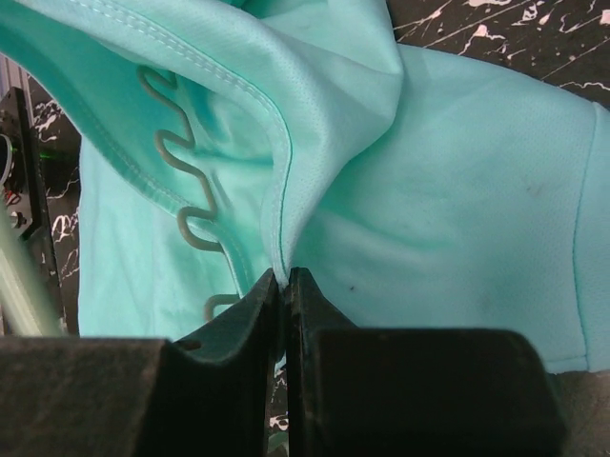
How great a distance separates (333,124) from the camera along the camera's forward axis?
0.135 meters

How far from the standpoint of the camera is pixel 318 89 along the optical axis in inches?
5.28

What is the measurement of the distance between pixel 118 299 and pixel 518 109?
0.307 metres

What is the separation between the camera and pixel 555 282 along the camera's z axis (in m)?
0.155

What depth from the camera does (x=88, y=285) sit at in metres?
0.334

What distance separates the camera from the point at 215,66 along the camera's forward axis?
0.143m

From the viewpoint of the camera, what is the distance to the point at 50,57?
0.174 metres

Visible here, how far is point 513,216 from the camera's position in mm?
163

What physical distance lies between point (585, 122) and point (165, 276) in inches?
9.31

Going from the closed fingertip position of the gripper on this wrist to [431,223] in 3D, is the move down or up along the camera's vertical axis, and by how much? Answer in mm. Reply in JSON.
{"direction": "up", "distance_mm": 21}

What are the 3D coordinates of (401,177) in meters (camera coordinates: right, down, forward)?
(0.047, -0.027, 0.184)

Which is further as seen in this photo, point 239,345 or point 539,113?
point 539,113

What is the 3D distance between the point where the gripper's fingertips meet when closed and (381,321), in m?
0.063

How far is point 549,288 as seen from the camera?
15.5 cm

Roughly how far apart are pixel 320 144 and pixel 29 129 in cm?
46.2

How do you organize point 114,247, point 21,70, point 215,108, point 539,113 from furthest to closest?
point 21,70 → point 114,247 → point 215,108 → point 539,113

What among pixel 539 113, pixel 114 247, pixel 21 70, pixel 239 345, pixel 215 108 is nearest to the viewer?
pixel 239 345

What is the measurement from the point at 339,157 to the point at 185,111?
124mm

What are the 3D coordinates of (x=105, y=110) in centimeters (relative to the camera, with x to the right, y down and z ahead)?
(-10.9, -6.6, 20.3)

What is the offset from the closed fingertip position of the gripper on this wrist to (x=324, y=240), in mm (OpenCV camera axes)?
(18, -12, 44)

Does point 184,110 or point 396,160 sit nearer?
point 396,160

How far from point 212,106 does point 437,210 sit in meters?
0.139

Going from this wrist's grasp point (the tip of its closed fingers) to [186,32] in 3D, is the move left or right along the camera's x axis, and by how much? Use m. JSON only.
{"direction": "left", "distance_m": 0.036}

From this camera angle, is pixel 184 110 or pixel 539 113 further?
pixel 184 110

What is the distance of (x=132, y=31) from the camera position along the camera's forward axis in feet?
0.461

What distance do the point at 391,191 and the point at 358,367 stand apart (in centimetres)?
15.9

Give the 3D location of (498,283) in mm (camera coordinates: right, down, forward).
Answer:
(85, 23, 164)
